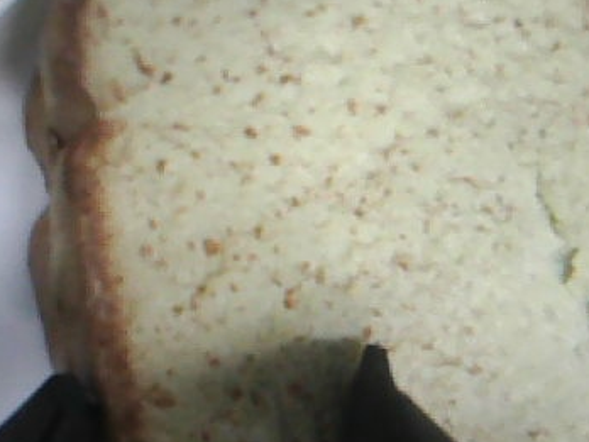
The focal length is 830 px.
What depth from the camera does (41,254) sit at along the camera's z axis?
136 millimetres

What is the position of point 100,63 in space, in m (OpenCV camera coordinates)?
(-0.027, -0.022, 0.113)

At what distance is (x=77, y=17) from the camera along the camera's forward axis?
0.113 metres

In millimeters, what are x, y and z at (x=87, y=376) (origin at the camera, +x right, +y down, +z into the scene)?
(-31, 23, 120)

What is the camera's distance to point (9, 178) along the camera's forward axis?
0.141m

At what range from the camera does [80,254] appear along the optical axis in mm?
113

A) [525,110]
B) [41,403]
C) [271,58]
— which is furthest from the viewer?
[525,110]

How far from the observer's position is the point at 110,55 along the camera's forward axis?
0.114 metres

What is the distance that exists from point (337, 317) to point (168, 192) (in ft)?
0.108

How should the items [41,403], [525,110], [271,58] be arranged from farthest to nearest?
1. [525,110]
2. [271,58]
3. [41,403]

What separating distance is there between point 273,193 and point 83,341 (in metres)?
0.035

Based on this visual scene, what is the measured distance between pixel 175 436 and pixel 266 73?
0.179 feet

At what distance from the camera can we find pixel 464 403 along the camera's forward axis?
0.452 ft

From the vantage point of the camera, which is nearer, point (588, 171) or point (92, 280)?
point (92, 280)

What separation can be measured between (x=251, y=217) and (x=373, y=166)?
0.88 inches

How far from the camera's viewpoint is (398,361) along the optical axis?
133 millimetres

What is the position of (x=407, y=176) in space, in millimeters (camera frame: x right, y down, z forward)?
(18, -7, 135)

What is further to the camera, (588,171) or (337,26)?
(588,171)

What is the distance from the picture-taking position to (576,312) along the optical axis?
14.9 cm

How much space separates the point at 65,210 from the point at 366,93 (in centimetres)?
5.0

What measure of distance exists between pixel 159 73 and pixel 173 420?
0.161 feet

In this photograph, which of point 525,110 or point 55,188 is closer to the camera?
point 55,188

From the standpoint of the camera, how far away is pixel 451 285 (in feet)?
0.451
